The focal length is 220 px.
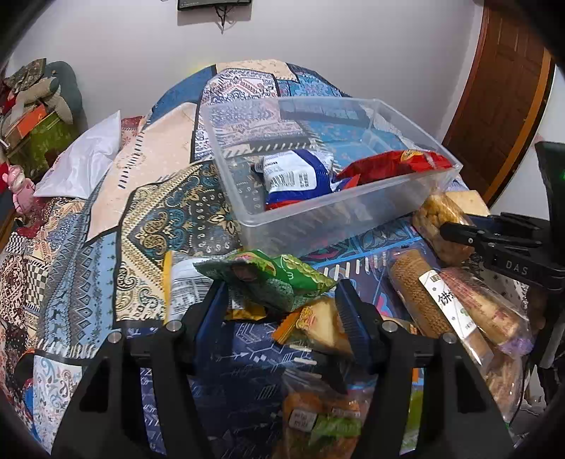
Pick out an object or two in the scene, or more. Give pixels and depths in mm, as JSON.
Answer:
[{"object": "green packet", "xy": [275, 279], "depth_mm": 103}]

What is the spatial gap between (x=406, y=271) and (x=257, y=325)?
0.384 ft

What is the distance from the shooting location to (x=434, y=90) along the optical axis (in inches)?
49.29

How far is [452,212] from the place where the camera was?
0.571 ft

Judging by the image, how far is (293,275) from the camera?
0.108 m

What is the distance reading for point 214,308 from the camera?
0.090 m

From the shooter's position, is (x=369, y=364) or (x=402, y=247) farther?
(x=402, y=247)

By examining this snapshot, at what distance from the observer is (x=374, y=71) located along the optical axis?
1133 mm

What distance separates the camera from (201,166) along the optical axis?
0.240 metres

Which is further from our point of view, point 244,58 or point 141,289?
point 244,58

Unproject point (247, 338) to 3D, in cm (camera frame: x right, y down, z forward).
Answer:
(-2.4, 7.4, 13.2)

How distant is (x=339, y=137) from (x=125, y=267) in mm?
320

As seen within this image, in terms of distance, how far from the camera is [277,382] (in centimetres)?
11.1

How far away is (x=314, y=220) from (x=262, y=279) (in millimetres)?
53

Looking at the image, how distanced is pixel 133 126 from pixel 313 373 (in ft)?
2.851

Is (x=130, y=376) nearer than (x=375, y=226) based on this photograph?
Yes

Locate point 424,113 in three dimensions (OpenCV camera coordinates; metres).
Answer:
(1.284, -1.040, 1.450)

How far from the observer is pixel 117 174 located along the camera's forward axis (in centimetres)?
24.4
